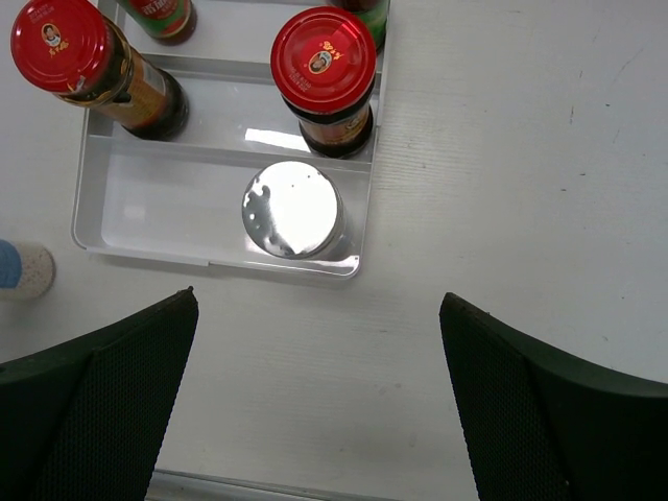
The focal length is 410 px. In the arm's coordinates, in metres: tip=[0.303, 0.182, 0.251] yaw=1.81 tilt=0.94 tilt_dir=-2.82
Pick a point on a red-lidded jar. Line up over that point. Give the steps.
Red-lidded jar: pixel (324, 52)
Spot straight below the gripper: (355, 287)
Gap right in the picture ~ -0.011 m
Gap up in the picture ~ 0.148 m
Picture right, in the arm's axes = (cos(yaw), sin(yaw)) = (cos(1.81), sin(1.81)) = (-0.237, 0.972)
Picture up, in the arm's axes = (-sin(yaw), cos(yaw)) = (-0.972, -0.237)
Move = gap right * picture right + gap up * picture up = -0.011 * (-0.237, 0.972) + 0.148 * (-0.972, -0.237) = (-0.141, -0.046) m
Target = tip + move = (0.303, 0.182) + (-0.141, -0.046) = (0.162, 0.136) m
Distance to move = sqrt((-0.141)**2 + (-0.046)**2) = 0.148 m
Already lined up (within 0.02 m)? 0.148 >= 0.02, so no
